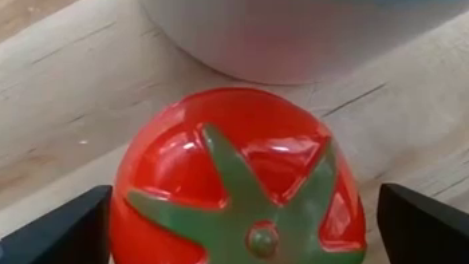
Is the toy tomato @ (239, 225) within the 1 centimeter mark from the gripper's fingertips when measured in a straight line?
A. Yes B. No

B. No

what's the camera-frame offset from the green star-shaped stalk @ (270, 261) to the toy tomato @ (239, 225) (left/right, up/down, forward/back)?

Left by 0.5 centimeters, up by 0.6 centimeters, back by 0.0 centimeters.

